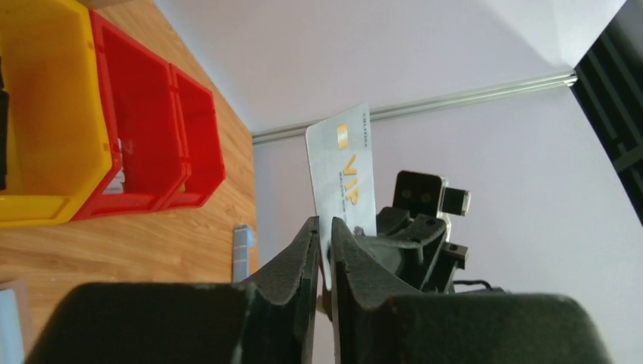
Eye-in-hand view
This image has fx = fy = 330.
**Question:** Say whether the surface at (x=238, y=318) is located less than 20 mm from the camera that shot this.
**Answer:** No.

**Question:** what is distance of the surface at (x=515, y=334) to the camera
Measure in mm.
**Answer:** 31 mm.

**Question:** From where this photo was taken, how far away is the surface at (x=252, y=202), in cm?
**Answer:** 86.6 cm.

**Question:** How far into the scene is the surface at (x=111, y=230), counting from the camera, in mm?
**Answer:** 363 mm.

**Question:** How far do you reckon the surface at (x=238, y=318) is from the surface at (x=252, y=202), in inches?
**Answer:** 33.7 in.

